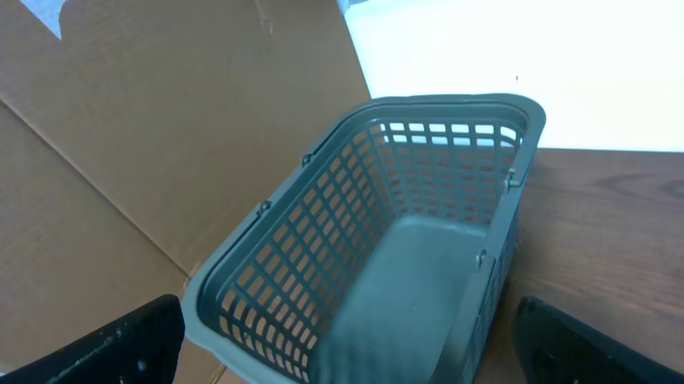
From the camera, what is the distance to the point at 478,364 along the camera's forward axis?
476 millimetres

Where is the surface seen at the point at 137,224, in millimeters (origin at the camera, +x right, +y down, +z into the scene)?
(-279, 43, 465)

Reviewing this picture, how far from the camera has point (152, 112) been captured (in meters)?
0.465

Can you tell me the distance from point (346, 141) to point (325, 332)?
1.038ft

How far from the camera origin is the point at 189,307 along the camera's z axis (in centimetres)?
36.0

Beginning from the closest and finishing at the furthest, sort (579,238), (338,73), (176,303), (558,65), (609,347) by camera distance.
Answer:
(609,347) → (176,303) → (579,238) → (558,65) → (338,73)

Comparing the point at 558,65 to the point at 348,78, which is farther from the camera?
the point at 348,78

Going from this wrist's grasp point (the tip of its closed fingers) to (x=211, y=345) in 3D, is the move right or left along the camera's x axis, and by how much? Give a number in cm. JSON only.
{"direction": "left", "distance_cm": 12.3}

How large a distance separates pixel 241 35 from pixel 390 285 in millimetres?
489

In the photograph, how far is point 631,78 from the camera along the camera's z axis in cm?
59.1

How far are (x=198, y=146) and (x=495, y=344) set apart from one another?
1.714ft

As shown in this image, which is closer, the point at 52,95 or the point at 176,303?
the point at 176,303

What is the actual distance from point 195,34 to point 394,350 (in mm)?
553

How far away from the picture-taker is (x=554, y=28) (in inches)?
23.60

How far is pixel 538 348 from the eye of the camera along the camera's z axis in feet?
0.267

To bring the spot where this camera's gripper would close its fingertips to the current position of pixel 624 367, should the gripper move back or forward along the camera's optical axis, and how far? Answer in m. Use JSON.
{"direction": "back", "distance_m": 0.038}

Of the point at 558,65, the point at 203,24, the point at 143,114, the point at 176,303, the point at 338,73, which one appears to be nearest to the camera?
the point at 176,303

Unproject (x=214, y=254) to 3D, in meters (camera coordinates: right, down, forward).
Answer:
(-0.153, 0.073, 0.407)

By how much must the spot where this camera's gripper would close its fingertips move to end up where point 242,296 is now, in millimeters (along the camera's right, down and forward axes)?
(-124, 93, 328)

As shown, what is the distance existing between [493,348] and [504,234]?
26.7 cm

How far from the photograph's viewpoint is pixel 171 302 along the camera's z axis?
0.303 ft

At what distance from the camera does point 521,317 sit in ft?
0.297

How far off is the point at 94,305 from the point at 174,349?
0.451m

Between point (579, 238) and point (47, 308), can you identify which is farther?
point (579, 238)

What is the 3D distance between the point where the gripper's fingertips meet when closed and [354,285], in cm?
54.2

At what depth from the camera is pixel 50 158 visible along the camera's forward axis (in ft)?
1.266

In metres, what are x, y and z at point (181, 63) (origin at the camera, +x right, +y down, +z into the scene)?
(-0.230, -0.183, 0.487)
